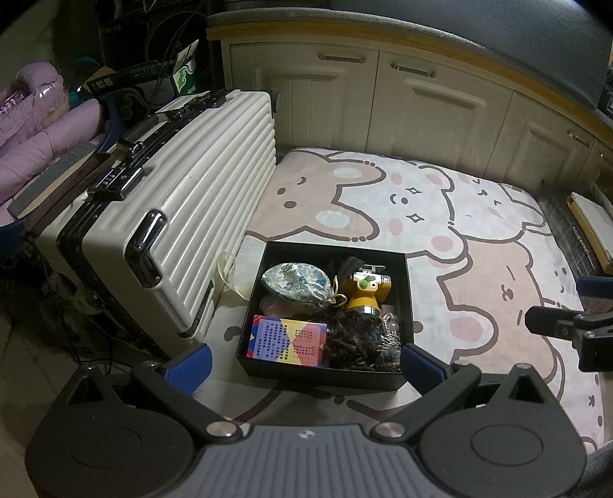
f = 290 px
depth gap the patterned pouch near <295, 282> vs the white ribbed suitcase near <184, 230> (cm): 5
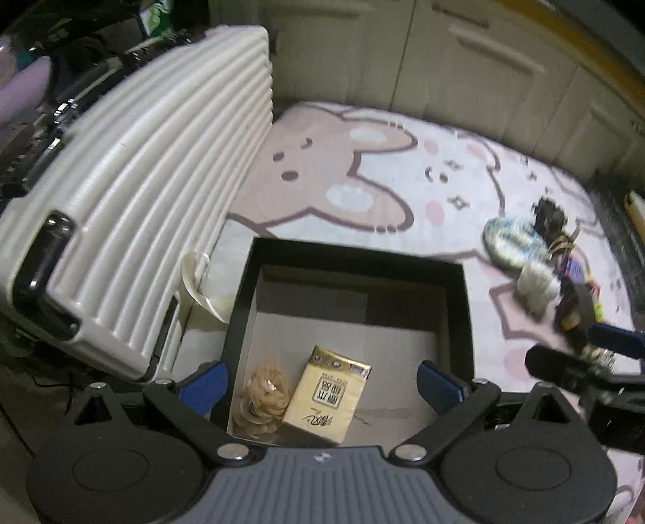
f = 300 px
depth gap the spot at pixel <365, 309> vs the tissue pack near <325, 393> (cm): 7
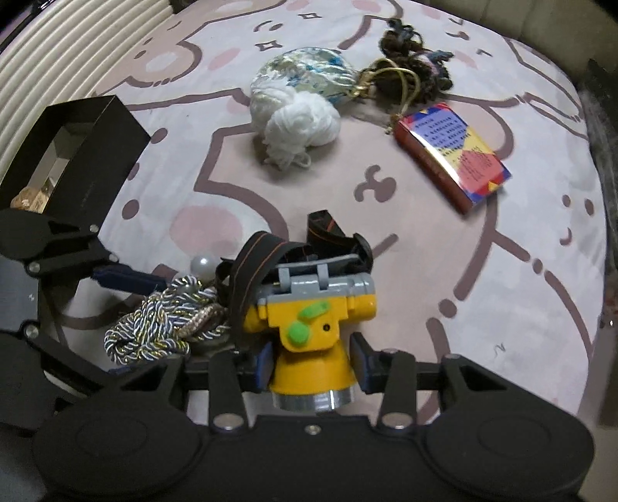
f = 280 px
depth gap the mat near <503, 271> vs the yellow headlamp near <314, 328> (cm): 7
